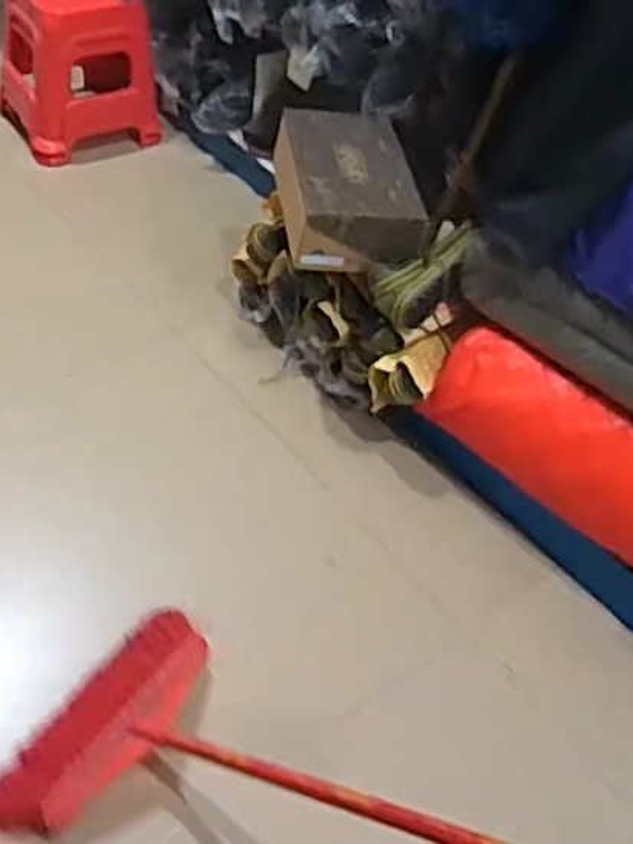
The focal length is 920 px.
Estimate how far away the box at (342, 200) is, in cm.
153.1
